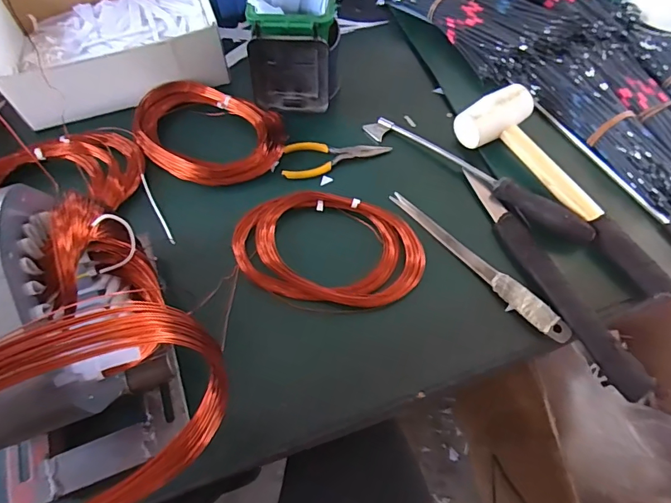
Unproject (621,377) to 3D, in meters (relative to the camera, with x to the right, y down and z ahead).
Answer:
(0.243, 0.107, 0.380)

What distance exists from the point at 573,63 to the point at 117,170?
0.544 m

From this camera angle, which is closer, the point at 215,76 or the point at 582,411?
the point at 215,76

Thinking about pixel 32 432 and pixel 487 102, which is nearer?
pixel 32 432

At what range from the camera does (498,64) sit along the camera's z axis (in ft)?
1.797

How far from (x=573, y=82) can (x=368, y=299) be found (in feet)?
1.181

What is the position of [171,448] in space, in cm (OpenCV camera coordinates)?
(-9.2, 11.0, 24.6)

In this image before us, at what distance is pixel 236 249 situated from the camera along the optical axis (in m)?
0.443

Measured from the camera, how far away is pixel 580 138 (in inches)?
20.01

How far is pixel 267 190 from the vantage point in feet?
1.632

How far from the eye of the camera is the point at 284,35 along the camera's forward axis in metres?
0.429

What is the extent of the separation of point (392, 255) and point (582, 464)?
579mm

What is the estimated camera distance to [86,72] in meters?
0.521

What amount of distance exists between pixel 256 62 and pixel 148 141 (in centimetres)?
15.7

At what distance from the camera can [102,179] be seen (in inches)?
18.41

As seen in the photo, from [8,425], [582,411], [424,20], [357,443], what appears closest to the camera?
[8,425]

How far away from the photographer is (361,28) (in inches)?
24.25

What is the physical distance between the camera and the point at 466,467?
1.050 m

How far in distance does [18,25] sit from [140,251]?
43.6 cm

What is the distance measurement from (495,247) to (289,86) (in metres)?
0.282

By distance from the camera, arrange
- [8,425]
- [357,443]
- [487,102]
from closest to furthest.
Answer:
[8,425]
[487,102]
[357,443]

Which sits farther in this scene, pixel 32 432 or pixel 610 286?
pixel 610 286

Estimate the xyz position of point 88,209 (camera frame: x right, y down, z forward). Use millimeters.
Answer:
(-156, -27, 276)
